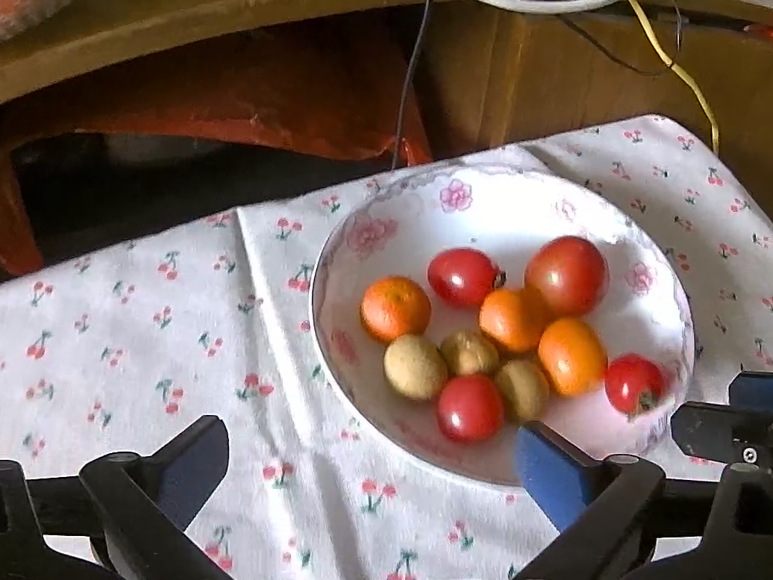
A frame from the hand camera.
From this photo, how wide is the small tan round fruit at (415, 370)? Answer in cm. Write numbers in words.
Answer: Three centimetres
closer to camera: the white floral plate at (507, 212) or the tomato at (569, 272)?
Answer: The tomato
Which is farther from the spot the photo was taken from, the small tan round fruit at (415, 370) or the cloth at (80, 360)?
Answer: The cloth
